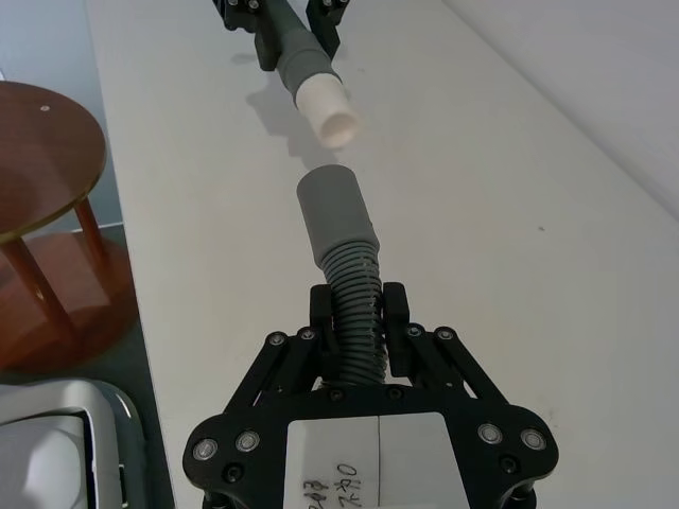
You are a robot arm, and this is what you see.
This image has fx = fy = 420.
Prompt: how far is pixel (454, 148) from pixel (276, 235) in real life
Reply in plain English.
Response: The real-world distance between pixel (276, 235) and pixel (454, 148) is approximately 199 millimetres.

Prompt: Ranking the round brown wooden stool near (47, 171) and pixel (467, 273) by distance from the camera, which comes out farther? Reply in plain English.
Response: Of the round brown wooden stool near (47, 171) and pixel (467, 273), the one sitting further away is the round brown wooden stool near (47, 171).

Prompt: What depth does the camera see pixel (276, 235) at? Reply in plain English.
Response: The camera sees pixel (276, 235) at a depth of 325 millimetres.

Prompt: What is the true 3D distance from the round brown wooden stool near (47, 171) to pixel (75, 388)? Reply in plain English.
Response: Taking depth into account, the round brown wooden stool near (47, 171) and pixel (75, 388) are 378 millimetres apart.

